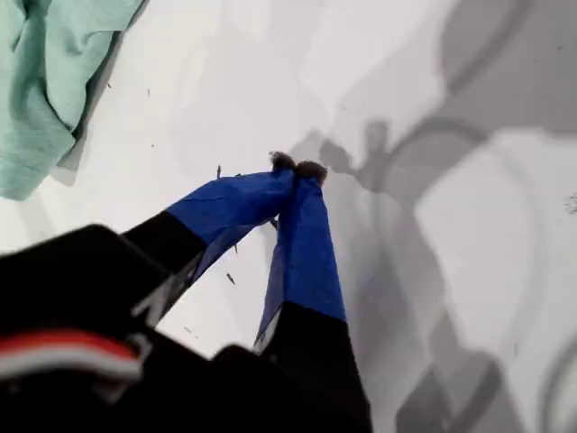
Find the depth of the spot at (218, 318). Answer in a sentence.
Seen from the camera, the spot at (218, 318) lies at a depth of 27.3 cm.
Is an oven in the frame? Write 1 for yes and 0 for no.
0
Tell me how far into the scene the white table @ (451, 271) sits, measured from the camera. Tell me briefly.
The white table @ (451, 271) sits 19.0 cm from the camera.
